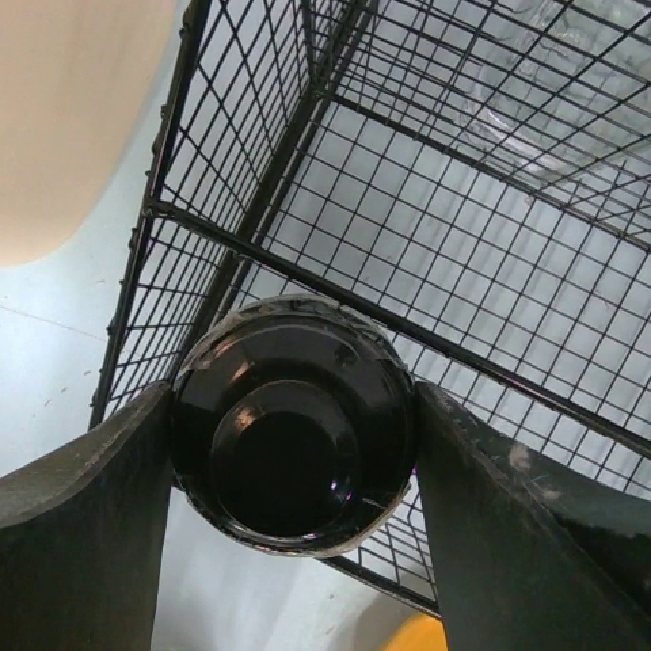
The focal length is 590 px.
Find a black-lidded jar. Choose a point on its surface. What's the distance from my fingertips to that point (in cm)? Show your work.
Where the fingertips would meet: pixel (295, 395), depth ≈ 14.9 cm
Black-lidded jar: pixel (294, 437), depth ≈ 11.1 cm
Ahead = object depth − fingertip depth = 11.1 − 14.9 = -3.8 cm
Right of the fingertips ≈ 0.0 cm
Down from the fingertips ≈ 0.4 cm
Total distance = √(ahead² + right² + down²) = √((-3.8)² + 0.0² + 0.4²) = 3.8 cm
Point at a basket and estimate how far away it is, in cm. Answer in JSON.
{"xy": [562, 294], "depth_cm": 27.4}
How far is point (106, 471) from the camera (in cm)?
9.1
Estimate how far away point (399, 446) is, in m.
0.125
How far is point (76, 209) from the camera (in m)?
0.266
